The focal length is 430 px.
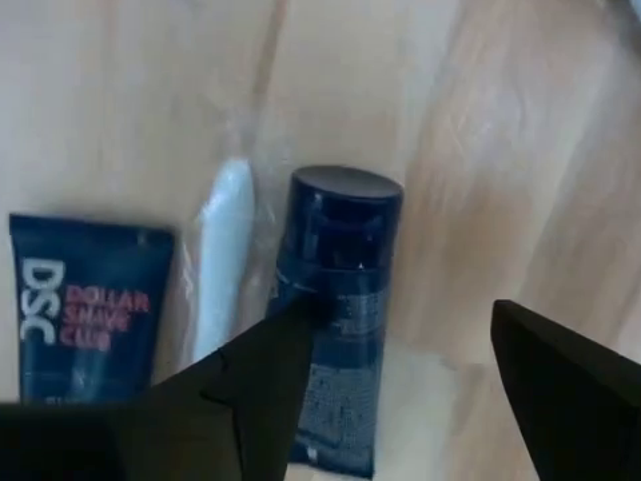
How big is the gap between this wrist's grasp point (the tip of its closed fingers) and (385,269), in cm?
1.3

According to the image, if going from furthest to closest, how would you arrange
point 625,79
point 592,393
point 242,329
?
point 242,329
point 625,79
point 592,393

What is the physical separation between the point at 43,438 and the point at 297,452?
0.317 ft

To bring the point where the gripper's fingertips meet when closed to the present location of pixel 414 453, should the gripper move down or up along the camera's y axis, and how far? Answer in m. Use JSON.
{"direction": "down", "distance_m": 0.052}

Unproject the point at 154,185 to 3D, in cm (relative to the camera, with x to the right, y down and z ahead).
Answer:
(-4.7, -1.6, 12.8)

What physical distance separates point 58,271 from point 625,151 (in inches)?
6.36

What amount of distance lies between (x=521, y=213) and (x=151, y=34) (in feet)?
0.365

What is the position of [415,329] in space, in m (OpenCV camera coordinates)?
(0.029, 0.027, 0.130)

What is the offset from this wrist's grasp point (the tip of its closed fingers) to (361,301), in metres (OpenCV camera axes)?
(-0.011, -0.004, 0.002)

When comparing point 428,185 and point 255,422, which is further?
point 428,185

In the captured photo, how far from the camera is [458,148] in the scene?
4.57 inches

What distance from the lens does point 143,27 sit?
118 mm

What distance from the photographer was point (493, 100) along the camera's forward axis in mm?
112

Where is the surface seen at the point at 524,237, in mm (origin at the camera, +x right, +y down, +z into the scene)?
(59, -1, 120)

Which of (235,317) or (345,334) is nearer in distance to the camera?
(345,334)

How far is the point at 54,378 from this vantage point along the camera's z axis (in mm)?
132

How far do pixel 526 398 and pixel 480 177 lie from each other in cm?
6.0

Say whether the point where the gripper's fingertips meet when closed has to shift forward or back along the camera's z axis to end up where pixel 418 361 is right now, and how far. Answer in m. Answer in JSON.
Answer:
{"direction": "forward", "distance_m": 0.025}

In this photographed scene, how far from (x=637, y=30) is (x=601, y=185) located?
1.58 inches

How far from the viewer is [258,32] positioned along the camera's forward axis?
11.5cm

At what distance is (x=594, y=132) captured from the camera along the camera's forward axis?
0.111 metres

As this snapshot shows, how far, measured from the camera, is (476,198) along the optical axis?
11.9cm

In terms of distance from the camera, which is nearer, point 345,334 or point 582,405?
point 582,405

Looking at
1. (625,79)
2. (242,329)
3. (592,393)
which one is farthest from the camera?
(242,329)

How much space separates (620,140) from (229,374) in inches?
4.54

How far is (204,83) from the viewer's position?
0.392 feet

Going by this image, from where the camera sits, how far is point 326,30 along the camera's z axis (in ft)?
0.370
